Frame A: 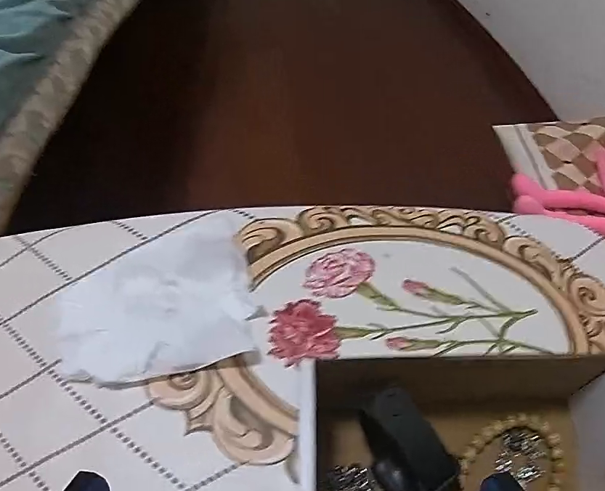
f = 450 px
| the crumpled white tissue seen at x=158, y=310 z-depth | 264 mm |
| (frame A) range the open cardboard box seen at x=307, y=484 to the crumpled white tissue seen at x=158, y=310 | 155 mm |
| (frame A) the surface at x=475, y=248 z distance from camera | 310 mm |
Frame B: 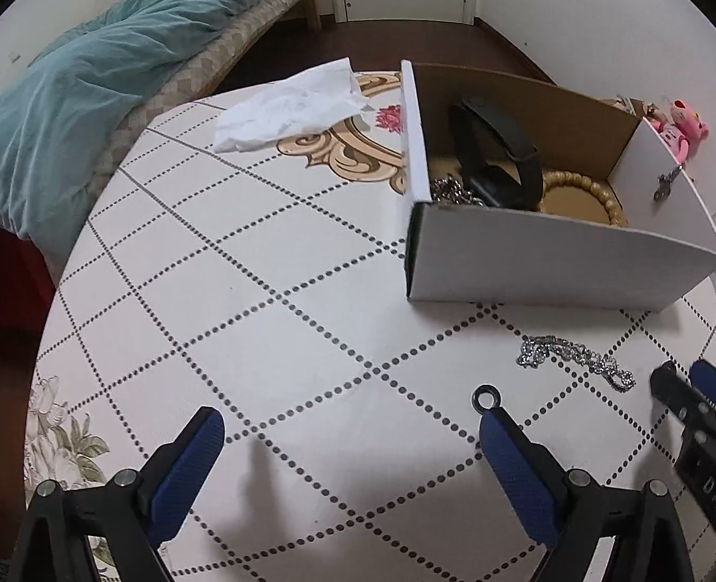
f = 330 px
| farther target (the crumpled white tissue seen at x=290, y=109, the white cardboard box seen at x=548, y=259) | The crumpled white tissue |
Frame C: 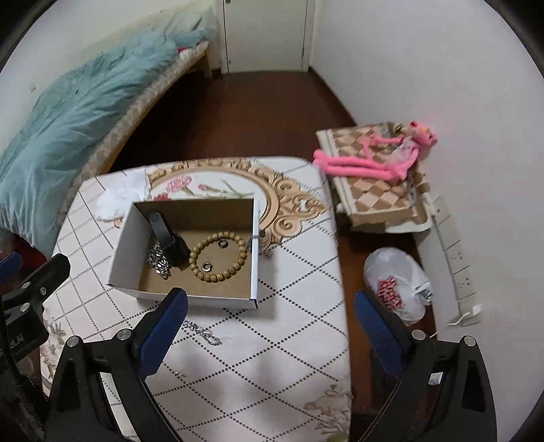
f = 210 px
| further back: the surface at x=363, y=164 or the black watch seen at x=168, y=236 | The surface at x=363, y=164 |
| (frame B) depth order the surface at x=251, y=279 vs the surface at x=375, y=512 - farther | The surface at x=251, y=279 |
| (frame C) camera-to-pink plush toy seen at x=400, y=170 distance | 540 mm |
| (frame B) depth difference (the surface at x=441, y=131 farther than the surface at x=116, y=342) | 30 mm |
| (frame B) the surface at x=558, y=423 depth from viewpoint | 123 mm |
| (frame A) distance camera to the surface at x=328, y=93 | 1207 mm |
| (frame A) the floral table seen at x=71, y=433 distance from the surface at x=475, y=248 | 299 mm |
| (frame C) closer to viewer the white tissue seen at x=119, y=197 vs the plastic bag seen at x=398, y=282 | The white tissue |
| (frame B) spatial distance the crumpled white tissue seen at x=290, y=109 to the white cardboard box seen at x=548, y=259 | 227 mm |
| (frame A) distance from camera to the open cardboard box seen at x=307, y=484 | 149 mm |
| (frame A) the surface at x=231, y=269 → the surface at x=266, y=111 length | 944 mm |
